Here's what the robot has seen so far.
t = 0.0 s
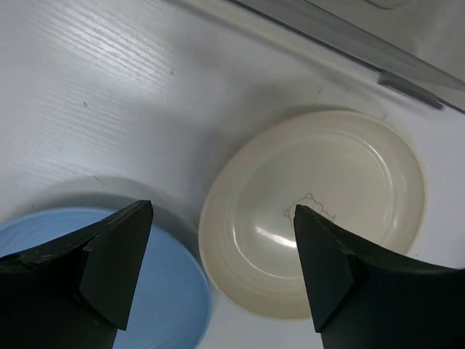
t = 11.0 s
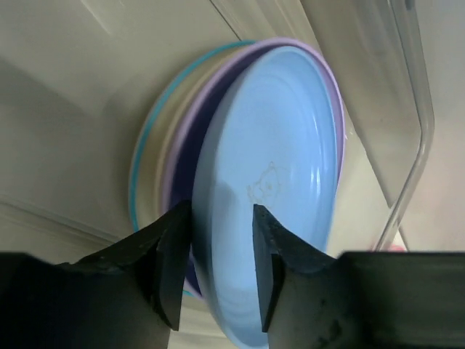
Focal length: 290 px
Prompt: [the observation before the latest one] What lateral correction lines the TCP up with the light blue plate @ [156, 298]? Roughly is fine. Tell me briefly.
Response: 0.06 meters to the left or so.

